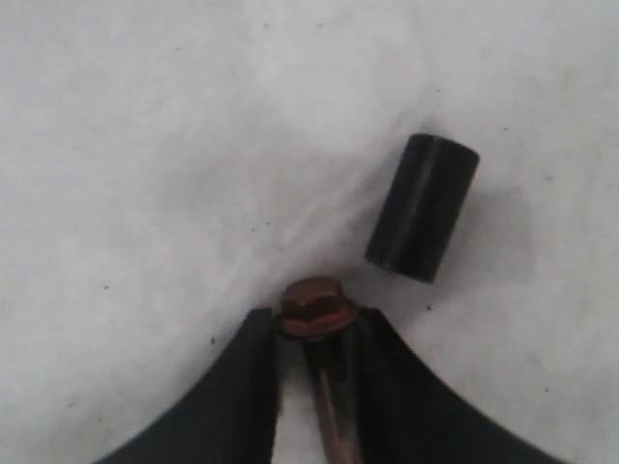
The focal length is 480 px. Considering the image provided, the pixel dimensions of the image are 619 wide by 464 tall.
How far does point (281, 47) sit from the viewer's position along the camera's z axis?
4.53 inches

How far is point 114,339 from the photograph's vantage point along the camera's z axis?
0.113 m

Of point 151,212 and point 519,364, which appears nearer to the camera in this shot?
point 151,212

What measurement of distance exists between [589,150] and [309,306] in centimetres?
9.1

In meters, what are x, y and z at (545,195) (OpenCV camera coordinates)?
(0.065, -0.004, 0.134)

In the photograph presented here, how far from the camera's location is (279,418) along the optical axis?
0.402ft

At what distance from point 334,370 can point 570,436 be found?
0.271ft

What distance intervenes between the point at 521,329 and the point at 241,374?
0.088 m

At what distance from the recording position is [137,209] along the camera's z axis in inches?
4.39

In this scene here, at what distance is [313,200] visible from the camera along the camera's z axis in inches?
4.72

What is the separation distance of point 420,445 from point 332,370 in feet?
0.162

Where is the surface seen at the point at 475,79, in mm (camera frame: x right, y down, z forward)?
(43, -35, 126)

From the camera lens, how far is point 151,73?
4.31 inches

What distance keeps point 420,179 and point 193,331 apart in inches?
2.56

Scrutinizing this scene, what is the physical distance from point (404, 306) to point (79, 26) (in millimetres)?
103

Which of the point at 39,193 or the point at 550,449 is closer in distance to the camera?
the point at 39,193

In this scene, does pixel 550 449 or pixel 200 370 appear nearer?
pixel 200 370

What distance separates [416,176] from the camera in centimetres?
10.9

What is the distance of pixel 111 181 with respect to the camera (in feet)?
0.360

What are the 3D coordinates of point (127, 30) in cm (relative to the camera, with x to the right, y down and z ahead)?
(-4.1, -4.0, 10.8)

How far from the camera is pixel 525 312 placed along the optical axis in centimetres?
13.6
